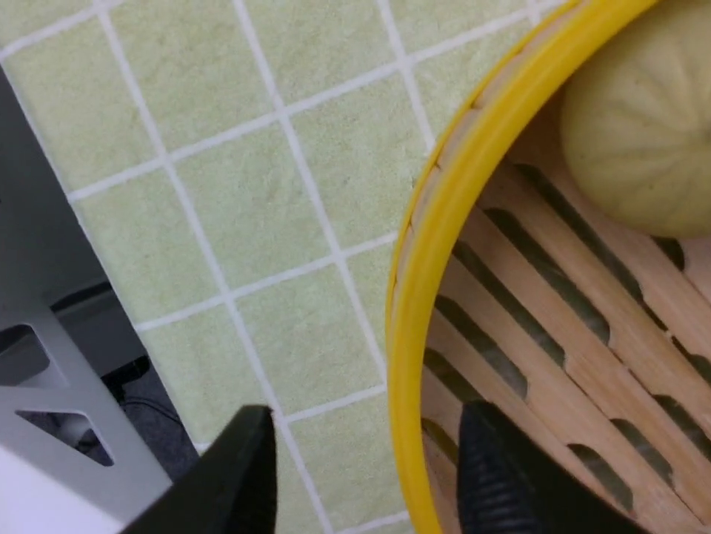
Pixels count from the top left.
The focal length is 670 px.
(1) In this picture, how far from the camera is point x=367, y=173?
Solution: 0.220 meters.
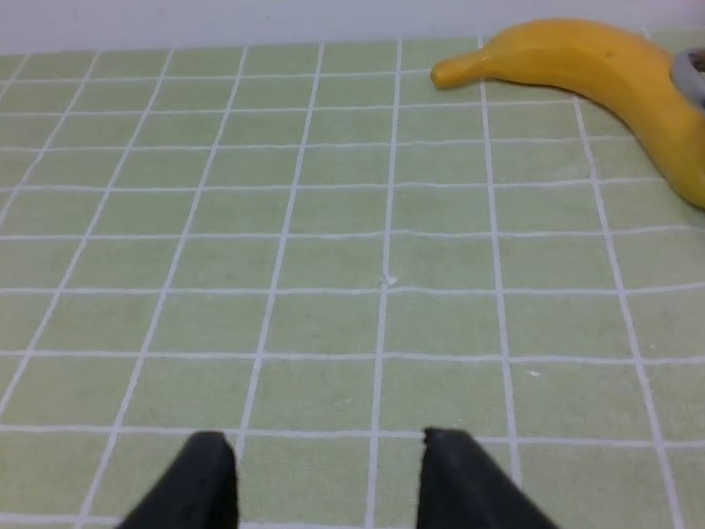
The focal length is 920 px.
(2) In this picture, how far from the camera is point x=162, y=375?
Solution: 0.315 meters.
